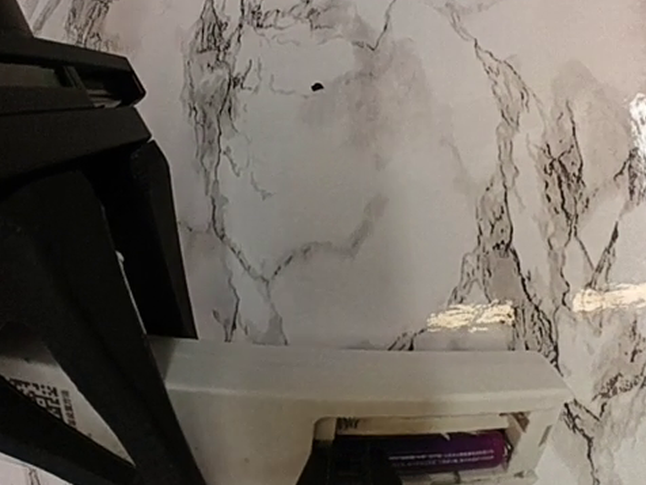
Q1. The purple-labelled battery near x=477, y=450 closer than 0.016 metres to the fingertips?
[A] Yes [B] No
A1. B

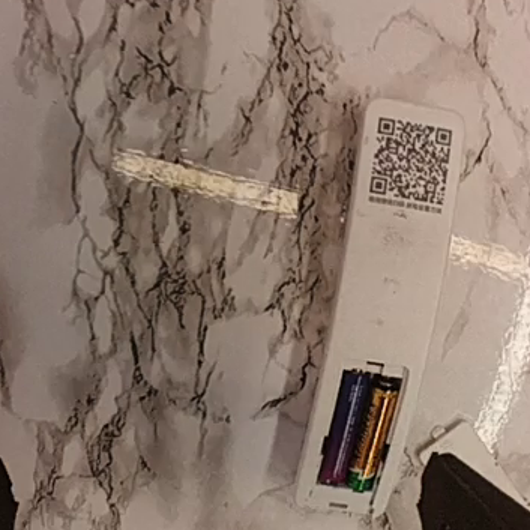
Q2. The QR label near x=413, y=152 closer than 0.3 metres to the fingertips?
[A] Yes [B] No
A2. A

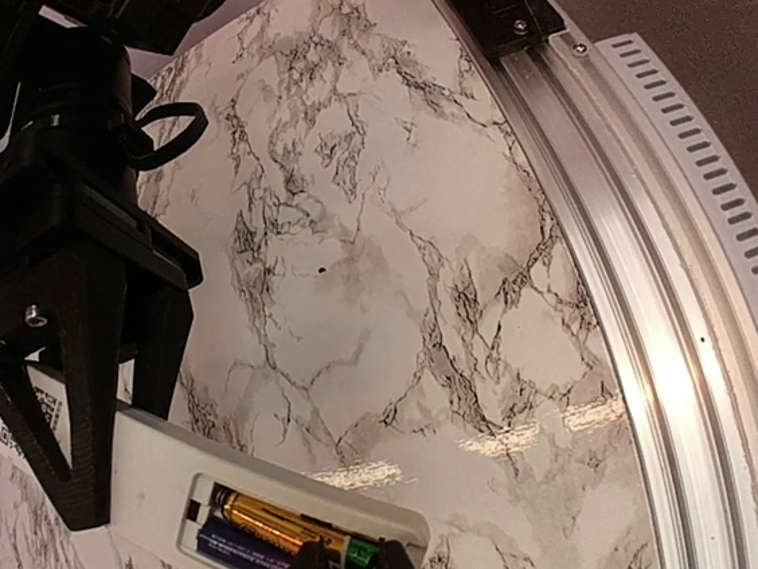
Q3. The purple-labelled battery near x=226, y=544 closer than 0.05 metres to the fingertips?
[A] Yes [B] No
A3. A

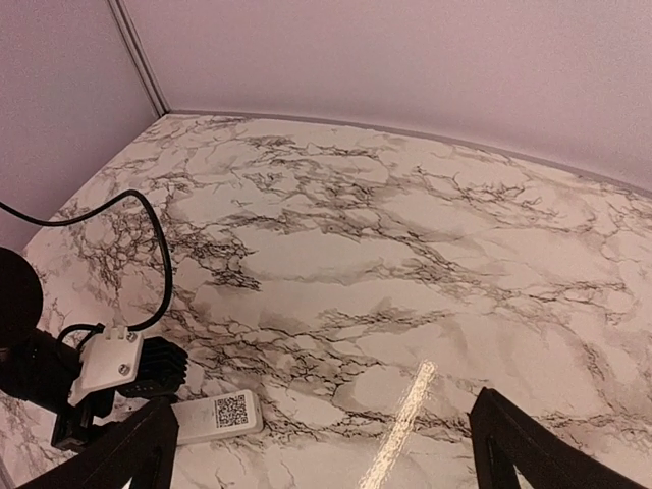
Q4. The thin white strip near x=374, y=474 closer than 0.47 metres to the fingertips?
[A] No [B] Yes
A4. B

